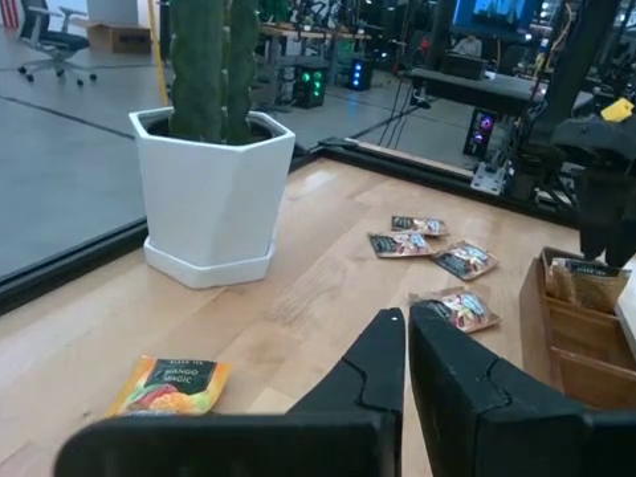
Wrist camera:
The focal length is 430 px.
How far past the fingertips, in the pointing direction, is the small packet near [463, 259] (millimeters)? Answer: 394 millimeters
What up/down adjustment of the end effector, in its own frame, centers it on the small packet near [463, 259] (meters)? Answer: Down: 0.144 meters
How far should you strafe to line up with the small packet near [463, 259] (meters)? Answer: Right: 0.112 meters
